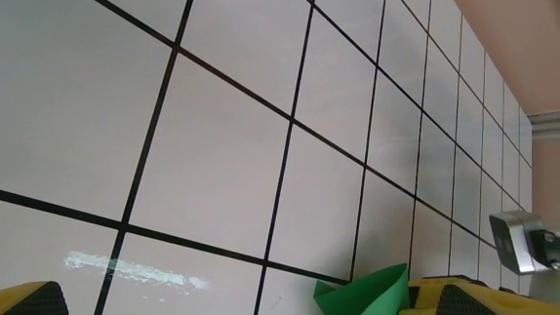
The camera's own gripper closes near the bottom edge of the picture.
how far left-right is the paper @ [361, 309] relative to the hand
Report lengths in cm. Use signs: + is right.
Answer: +7.9
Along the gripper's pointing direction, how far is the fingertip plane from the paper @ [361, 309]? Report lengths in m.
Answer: 0.127
